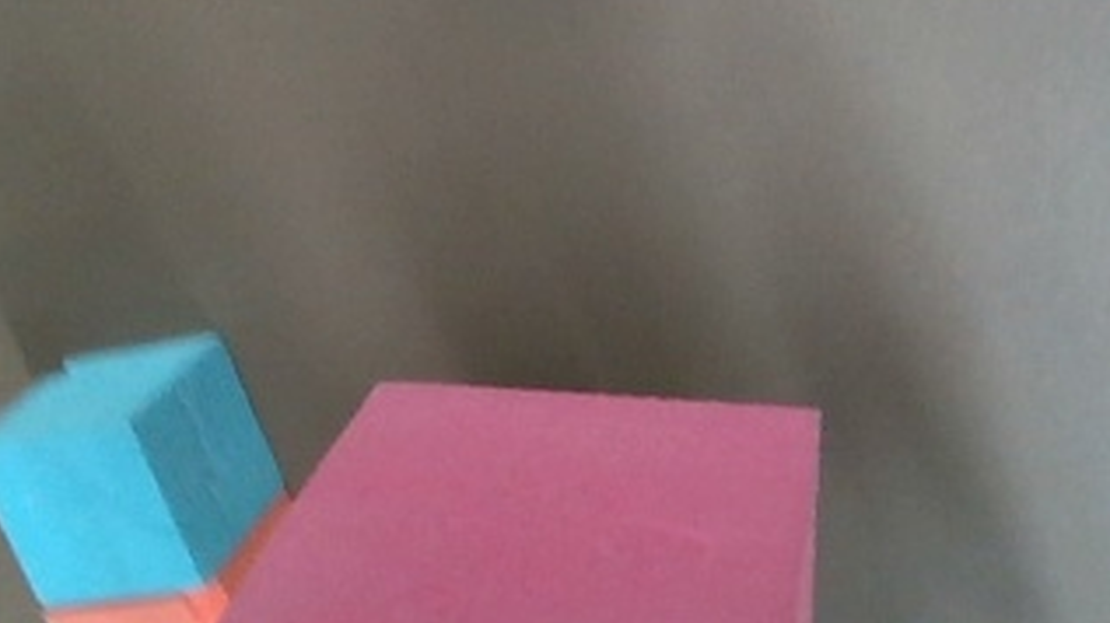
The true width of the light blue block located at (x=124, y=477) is 8.0 centimetres.
